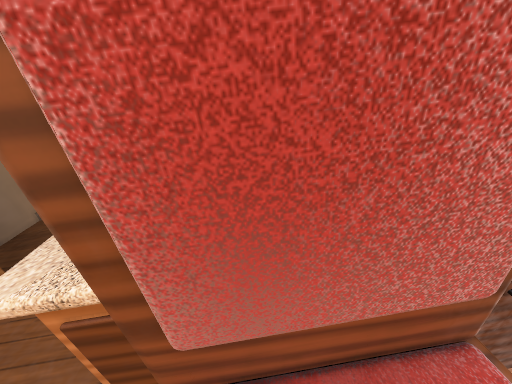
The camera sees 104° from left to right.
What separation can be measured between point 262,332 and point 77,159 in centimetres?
24.8

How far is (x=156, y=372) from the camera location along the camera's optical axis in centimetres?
30.4

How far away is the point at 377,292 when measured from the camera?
0.225 metres

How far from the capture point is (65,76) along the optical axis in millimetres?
113

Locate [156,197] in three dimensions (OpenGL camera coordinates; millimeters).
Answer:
(-74, -4, -150)

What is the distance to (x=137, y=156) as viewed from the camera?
13.5 centimetres

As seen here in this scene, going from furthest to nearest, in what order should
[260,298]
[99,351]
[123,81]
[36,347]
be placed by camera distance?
1. [36,347]
2. [99,351]
3. [260,298]
4. [123,81]

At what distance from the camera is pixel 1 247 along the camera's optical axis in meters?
1.898

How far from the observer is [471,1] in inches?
4.56

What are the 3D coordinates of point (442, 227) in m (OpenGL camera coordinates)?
(0.177, -0.034, -0.192)

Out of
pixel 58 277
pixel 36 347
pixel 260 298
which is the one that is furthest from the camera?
pixel 36 347

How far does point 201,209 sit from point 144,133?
6.5 cm

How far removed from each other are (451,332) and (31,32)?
59.1cm

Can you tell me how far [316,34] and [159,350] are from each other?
15.29 inches

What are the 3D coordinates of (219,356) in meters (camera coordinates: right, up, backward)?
(-0.054, -0.245, -0.300)

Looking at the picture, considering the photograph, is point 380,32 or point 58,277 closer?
point 380,32

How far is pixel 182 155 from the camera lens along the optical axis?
0.138 metres

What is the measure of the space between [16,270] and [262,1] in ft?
1.895

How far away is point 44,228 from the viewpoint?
2129 mm

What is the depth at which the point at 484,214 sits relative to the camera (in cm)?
19.0

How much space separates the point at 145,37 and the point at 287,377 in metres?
0.459

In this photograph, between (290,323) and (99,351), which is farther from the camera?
(99,351)

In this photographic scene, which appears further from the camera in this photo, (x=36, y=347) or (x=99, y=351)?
(x=36, y=347)
